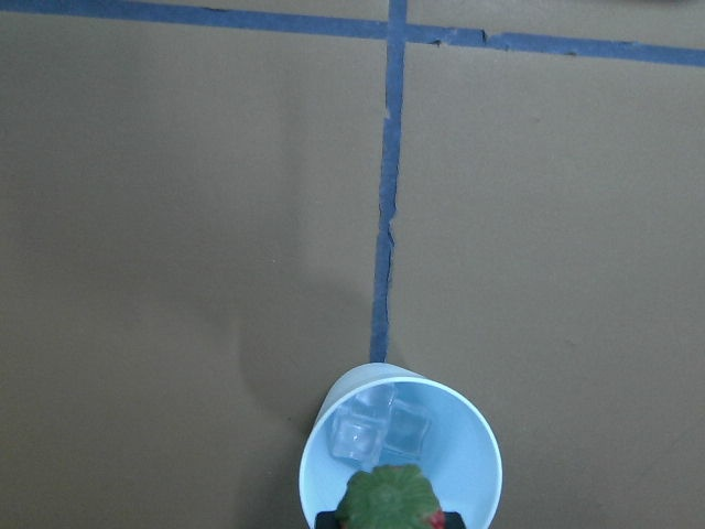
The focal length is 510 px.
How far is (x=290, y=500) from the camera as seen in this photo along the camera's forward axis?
27.2 centimetres

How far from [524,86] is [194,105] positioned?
0.178 meters

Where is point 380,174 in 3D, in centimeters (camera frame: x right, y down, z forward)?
(1.5, -5.0, 27.5)

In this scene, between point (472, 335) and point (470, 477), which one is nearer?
point (470, 477)

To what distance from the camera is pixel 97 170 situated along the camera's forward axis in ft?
0.868

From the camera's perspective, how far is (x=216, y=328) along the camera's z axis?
10.61 inches

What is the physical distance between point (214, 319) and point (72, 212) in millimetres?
91

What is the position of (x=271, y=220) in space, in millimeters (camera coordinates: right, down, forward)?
(-43, -25, 271)

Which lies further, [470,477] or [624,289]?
[624,289]

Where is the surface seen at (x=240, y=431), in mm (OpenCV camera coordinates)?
(-59, 87, 271)

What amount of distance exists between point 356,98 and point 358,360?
5.52 inches

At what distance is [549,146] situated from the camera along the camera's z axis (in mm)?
281

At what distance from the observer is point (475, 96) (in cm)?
27.8

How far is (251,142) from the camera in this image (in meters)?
0.270

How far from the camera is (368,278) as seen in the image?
0.275 meters

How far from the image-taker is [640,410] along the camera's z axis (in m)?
0.286

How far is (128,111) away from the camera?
26.5cm

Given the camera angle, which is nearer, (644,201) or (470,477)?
(470,477)

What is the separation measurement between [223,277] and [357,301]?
72mm

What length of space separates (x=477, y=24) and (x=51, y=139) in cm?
23.3

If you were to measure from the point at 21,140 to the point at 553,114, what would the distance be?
281 mm
